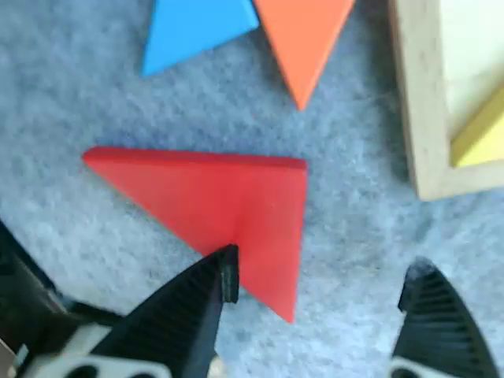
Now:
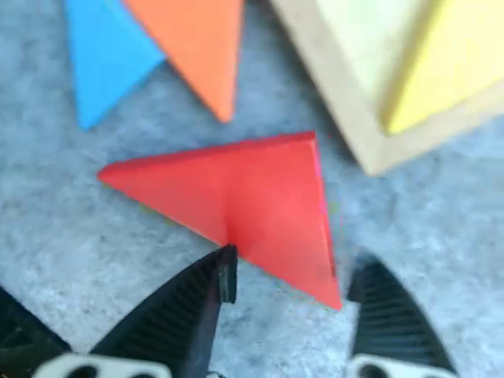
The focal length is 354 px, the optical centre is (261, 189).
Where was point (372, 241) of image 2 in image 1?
[391, 255]
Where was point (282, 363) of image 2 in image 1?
[267, 344]
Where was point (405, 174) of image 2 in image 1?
[446, 202]
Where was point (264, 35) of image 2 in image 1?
[364, 31]
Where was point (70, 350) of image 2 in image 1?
[55, 291]
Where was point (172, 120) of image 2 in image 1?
[238, 93]
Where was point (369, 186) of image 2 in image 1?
[409, 205]
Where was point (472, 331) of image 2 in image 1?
hidden
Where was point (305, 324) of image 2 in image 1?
[299, 315]
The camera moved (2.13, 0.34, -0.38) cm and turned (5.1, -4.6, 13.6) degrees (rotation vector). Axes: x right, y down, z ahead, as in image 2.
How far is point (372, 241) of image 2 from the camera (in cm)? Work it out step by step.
Same point in image 1: (391, 255)
Lens distortion: small
Corrected for the turn = (391, 255) rotated by (-5.1, 4.6, -13.6) degrees = (443, 253)
Disparity in x = 443 - 372 = 71 px
Pixels from centre = 443 - 261 = 182 px
Depth = (focal length * move right - pixels from centre * move ahead) / disparity = (354 * 2.13 - 182 * (-0.38)) / 71 = (754.02 - (-69.16)) / 71 = 823.18 / 71 = 11.6 cm
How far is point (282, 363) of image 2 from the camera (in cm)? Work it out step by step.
Same point in image 1: (267, 344)
Lens distortion: small
Corrected for the turn = (267, 344) rotated by (-5.1, 4.6, -13.6) degrees = (338, 375)
Disparity in x = 338 - 282 = 56 px
Pixels from centre = 338 - 261 = 77 px
Depth = (focal length * move right - pixels from centre * move ahead) / disparity = (354 * 2.13 - 77 * (-0.38)) / 56 = (754.02 - (-29.26)) / 56 = 783.28 / 56 = 14.0 cm
